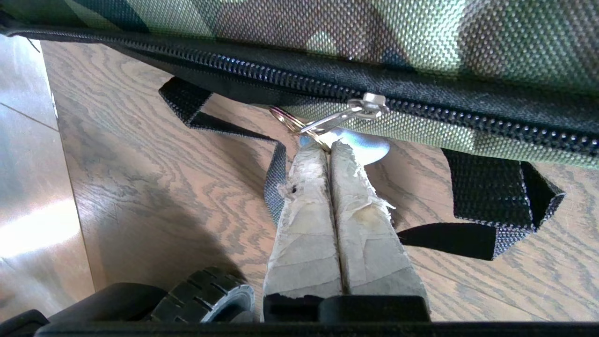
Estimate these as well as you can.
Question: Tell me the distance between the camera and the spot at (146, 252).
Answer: 51.1 cm

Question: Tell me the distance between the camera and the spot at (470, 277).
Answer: 24.7 cm

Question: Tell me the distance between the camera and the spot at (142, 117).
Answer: 39.7 cm

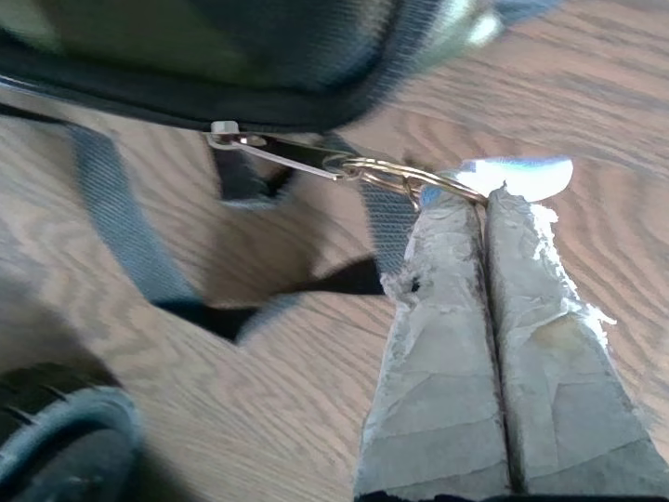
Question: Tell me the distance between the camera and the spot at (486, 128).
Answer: 27.3 cm

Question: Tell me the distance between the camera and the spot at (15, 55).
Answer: 16.4 cm

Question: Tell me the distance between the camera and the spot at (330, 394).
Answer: 38.3 cm

